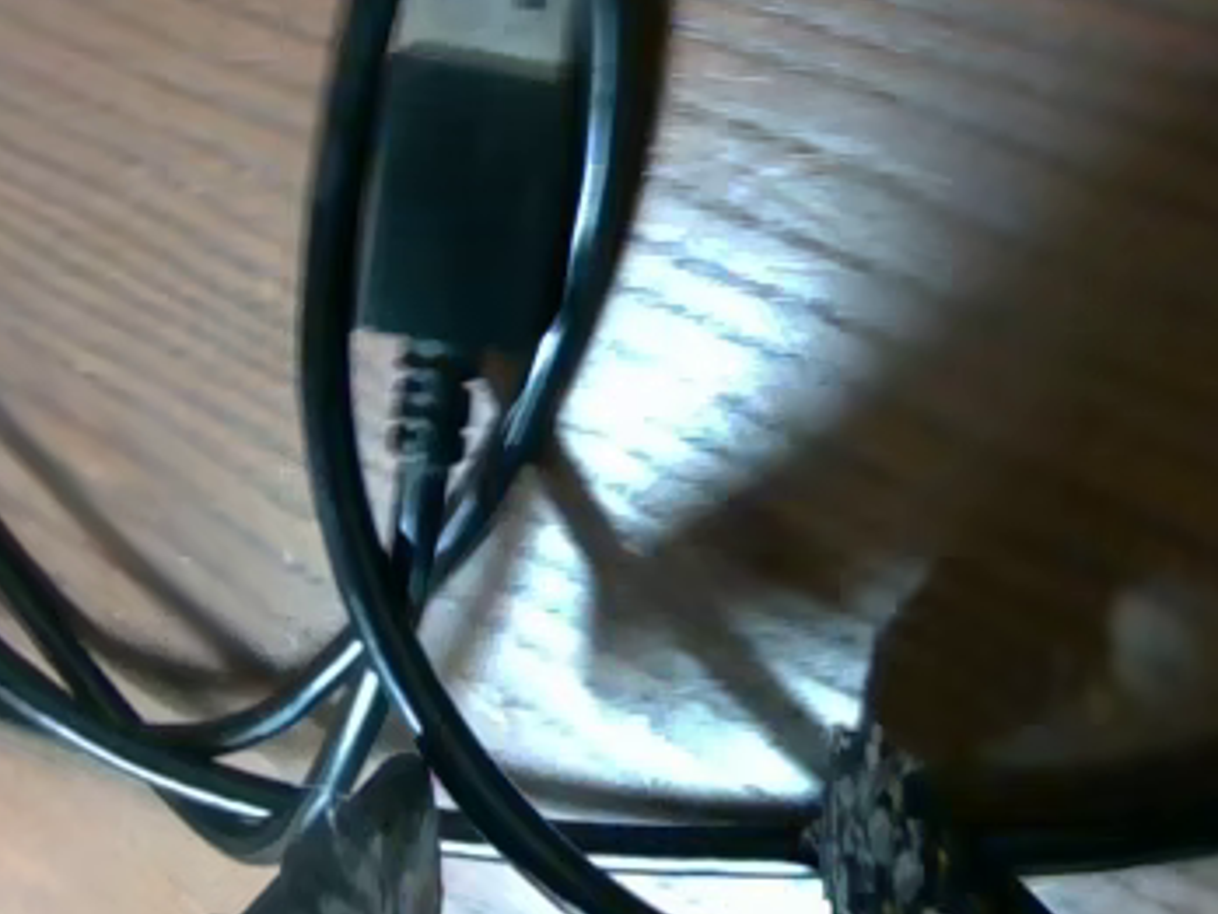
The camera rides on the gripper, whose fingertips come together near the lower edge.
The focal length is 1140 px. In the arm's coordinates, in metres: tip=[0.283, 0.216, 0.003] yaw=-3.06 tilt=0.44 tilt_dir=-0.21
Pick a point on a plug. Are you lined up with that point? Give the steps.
Plug: pixel (470, 180)
Going straight down, the gripper lands at: (671, 776)
Gap right in the image ≈ -0.014 m
Gap up in the image ≈ 0.055 m
Image right, in the arm's axes = (cos(yaw), sin(yaw)) = (cos(-3.06), sin(-3.06)) = (-0.997, -0.082)
Image up, in the arm's axes = (-sin(yaw), cos(yaw)) = (0.082, -0.997)
Move = gap right · image right + gap up · image up = -0.014 · (-0.997, -0.082) + 0.055 · (0.082, -0.997) = (0.018, -0.054) m
New position = tip + move = (0.283, 0.216) + (0.018, -0.054) = (0.301, 0.162) m
Distance to move = √(0.018² + (-0.054)²) = 0.057 m
Lined up (within 0.02 m)? 0.057 ≥ 0.02, so no
